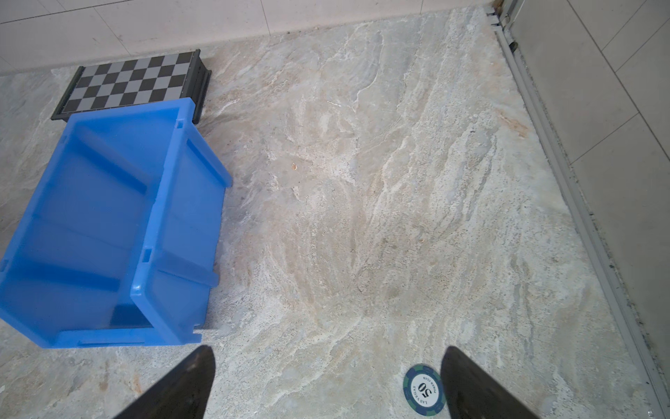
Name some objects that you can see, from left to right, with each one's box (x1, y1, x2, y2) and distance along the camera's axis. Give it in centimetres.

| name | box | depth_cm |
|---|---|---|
| blue plastic bin | [0, 98, 232, 347] | 31.5 |
| checkered chess box | [51, 50, 211, 123] | 41.0 |
| round poker chip | [403, 364, 446, 416] | 23.2 |

